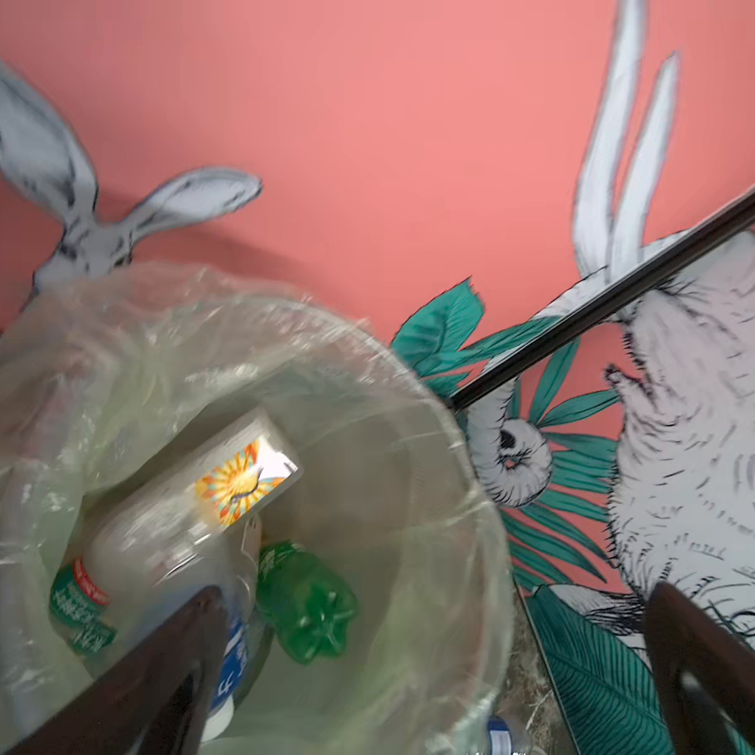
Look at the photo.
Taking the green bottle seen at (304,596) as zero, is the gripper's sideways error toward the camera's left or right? Right.
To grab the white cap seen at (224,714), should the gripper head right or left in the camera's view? Left.
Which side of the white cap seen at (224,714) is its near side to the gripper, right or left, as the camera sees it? Right.
